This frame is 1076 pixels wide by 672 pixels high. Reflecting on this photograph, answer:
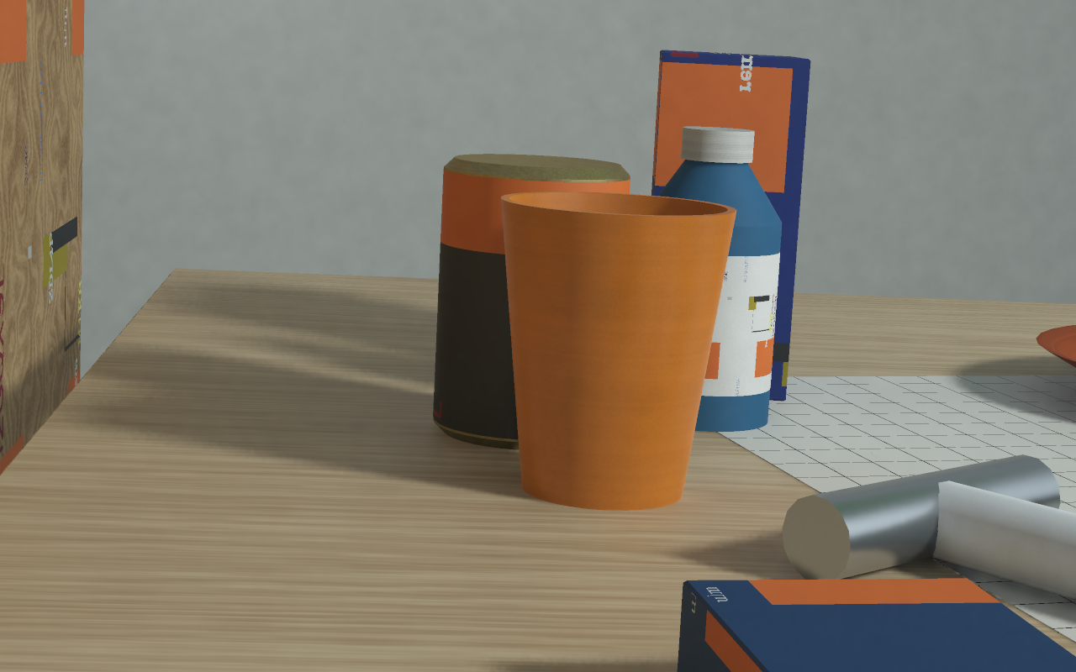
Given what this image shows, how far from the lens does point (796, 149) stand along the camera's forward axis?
0.831m

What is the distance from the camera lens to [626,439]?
0.636m

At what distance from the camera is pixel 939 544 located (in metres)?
0.586

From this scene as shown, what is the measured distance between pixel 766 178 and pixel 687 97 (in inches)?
1.98

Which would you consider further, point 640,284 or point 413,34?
point 413,34

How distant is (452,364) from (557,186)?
8.3cm

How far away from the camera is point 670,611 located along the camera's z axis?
0.533 meters

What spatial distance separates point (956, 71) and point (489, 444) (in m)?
3.708

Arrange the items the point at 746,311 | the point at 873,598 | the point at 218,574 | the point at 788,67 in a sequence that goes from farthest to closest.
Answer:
the point at 788,67 > the point at 746,311 > the point at 218,574 > the point at 873,598

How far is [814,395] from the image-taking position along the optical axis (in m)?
0.869

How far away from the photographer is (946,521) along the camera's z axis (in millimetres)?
583

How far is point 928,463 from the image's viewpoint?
2.424 ft

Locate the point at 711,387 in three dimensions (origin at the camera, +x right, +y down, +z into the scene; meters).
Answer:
(0.072, 0.021, 0.774)

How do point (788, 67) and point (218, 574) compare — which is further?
point (788, 67)

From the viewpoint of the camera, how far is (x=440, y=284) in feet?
2.432

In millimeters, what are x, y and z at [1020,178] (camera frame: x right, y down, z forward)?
(1123, -367, 4358)

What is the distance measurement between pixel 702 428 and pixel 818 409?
8.2 centimetres
